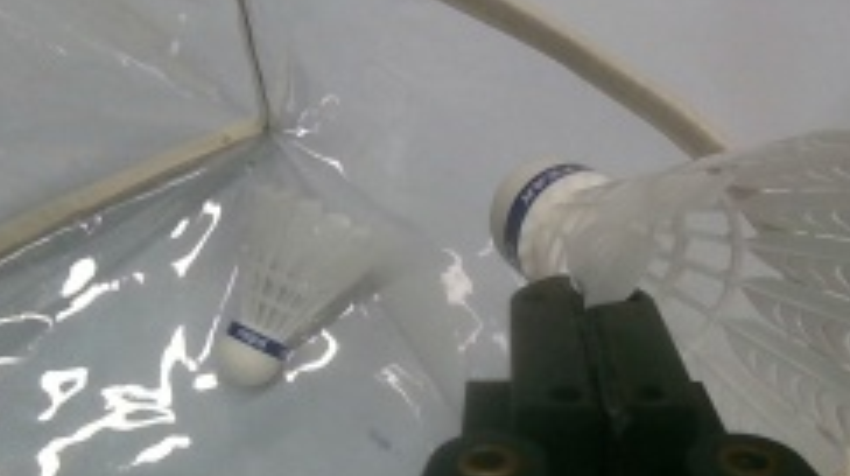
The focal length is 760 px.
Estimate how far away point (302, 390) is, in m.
0.33
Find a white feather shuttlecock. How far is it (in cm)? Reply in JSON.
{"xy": [306, 250], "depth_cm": 30.0}
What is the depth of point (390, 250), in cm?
36.7
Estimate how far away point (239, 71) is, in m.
0.36
